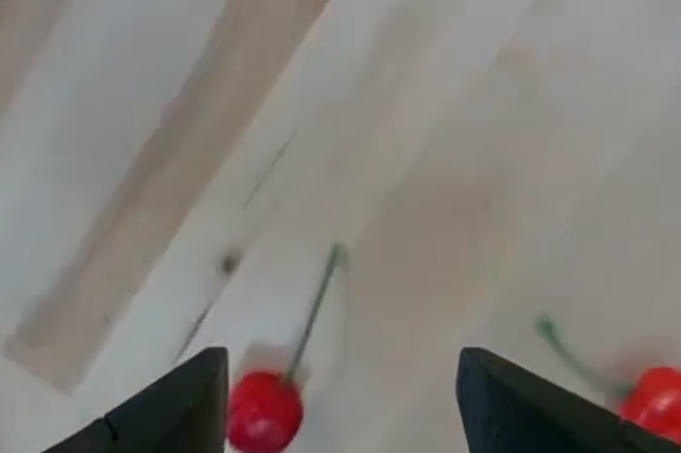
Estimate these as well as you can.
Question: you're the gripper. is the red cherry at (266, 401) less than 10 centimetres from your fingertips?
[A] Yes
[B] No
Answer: A

